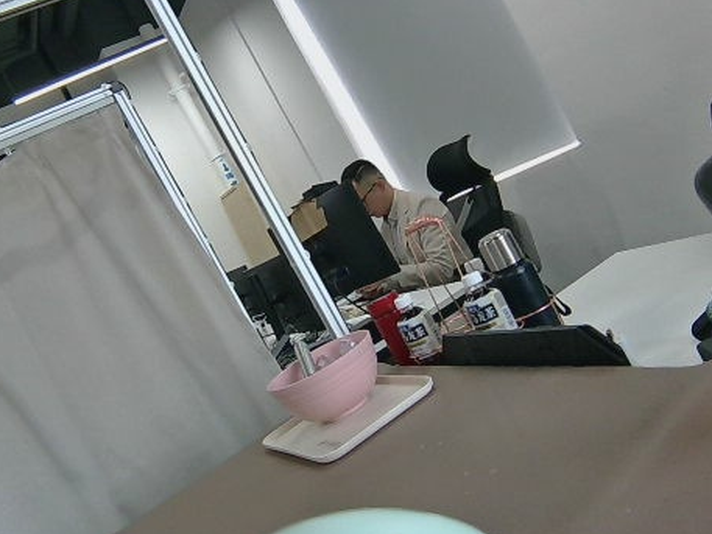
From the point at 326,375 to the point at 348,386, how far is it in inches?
1.75

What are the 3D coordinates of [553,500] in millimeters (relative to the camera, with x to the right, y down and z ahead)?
(168, 199, 628)

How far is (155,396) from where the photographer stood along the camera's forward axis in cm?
183.8

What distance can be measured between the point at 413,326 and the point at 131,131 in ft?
3.605

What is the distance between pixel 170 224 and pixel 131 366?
0.393 meters

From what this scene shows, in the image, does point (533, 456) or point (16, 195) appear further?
point (16, 195)

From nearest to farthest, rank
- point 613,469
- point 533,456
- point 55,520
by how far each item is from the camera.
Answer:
1. point 613,469
2. point 533,456
3. point 55,520

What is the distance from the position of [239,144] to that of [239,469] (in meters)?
0.610

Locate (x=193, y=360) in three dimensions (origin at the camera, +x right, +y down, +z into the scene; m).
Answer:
(-0.429, 0.247, 1.890)

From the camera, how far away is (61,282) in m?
1.805

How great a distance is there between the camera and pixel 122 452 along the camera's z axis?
178.8 cm

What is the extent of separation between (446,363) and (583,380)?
35.4 cm

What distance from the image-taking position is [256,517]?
3.122 feet

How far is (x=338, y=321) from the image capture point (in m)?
1.416

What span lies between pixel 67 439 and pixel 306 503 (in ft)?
3.489

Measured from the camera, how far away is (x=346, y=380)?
1.144 meters

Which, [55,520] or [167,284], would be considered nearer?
[55,520]

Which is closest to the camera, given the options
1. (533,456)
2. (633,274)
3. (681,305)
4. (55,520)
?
(533,456)

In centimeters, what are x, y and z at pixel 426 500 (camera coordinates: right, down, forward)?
(7.1, 23.9, 74.8)

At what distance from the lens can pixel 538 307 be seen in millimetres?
1162

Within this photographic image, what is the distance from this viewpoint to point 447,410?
97.1 centimetres

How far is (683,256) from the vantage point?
1.443 metres

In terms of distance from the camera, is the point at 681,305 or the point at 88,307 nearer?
the point at 681,305
